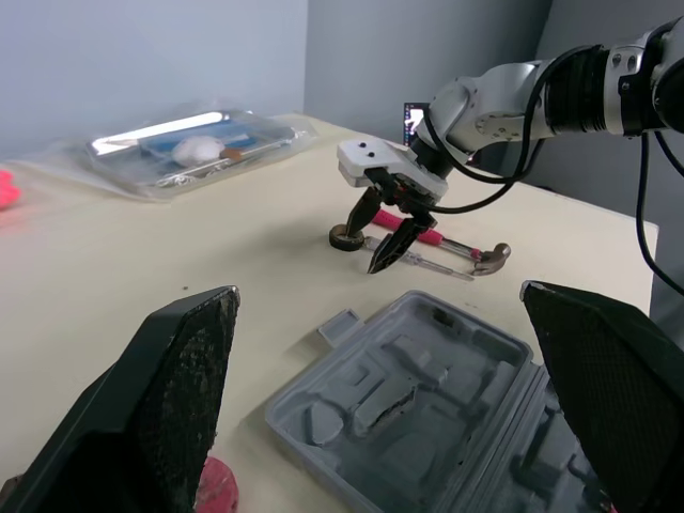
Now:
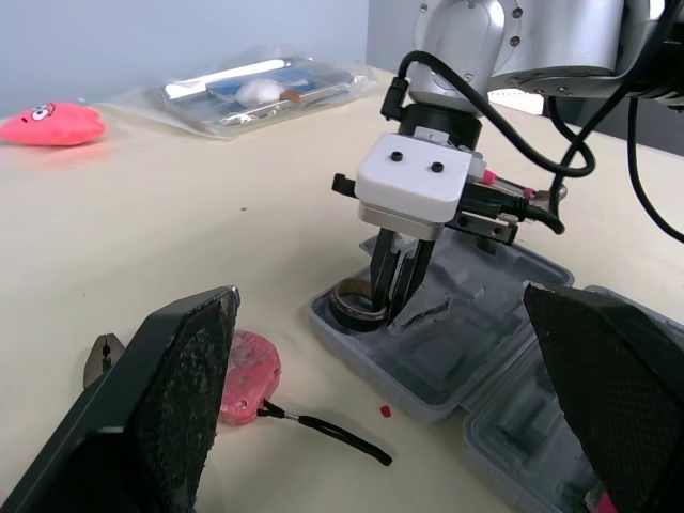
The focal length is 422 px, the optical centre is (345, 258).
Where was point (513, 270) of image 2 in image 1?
[473, 344]
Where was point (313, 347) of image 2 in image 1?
[274, 461]
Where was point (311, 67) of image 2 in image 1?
[251, 122]
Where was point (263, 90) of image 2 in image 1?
[202, 148]
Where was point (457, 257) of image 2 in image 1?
[417, 333]
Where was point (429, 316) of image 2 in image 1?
[395, 409]
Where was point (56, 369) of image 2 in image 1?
out of view
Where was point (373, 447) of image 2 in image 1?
out of view
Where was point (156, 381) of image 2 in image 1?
on the gripper
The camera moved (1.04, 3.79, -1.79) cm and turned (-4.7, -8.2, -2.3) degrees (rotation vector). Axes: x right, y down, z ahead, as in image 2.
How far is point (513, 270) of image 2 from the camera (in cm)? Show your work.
Same point in image 1: (473, 344)
Lens distortion: small
Without the rotation = (473, 344) rotated by (4.7, 8.2, 2.3) degrees = (537, 319)
Parallax in y = 319 - 270 = 49 px
Pixels from centre = 319 - 258 = 61 px
Depth = (focal length * move down - pixels from centre * move ahead) / parallax = (422 * 3.79 - 61 * (-1.79)) / 49 = (1599.38 - (-109.19)) / 49 = 1708.57 / 49 = 34.9 cm
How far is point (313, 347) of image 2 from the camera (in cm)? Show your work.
Same point in image 1: (274, 461)
Lens distortion: small
Without the rotation = (274, 461) rotated by (4.7, 8.2, 2.3) degrees = (329, 416)
Parallax in y = 416 - 347 = 69 px
Pixels from centre = 416 - 258 = 158 px
Depth = (focal length * move down - pixels from centre * move ahead) / parallax = (422 * 3.79 - 158 * (-1.79)) / 69 = (1599.38 - (-282.82)) / 69 = 1882.2 / 69 = 27.3 cm
